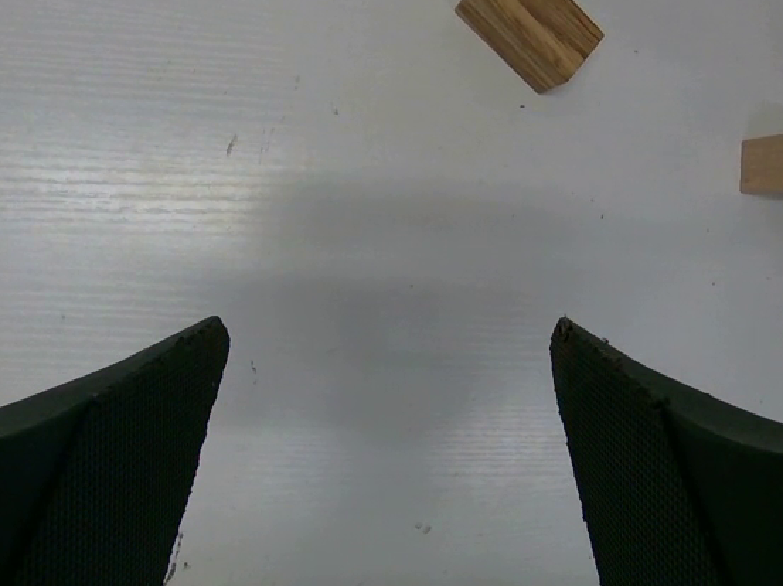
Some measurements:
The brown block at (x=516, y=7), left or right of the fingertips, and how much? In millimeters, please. Around 52 mm to the right.
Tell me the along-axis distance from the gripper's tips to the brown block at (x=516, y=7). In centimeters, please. 16.0 cm from the fingertips.
